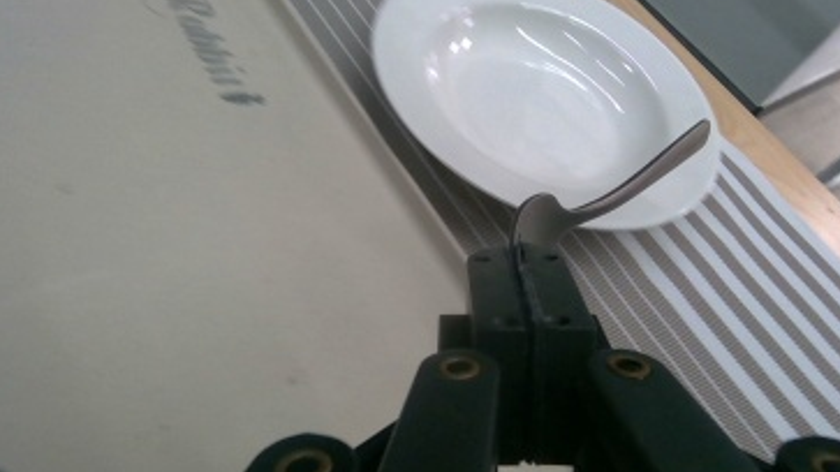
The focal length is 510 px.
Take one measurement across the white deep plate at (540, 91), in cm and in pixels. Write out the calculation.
Real span ≈ 20.4 cm
Opposite edges: (378, 13), (713, 180)
Span in pixels = √((713 - 378)² + (180 - 13)²) = 374 px
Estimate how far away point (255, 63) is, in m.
0.27
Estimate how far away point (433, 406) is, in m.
0.06
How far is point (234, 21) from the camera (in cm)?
27.9
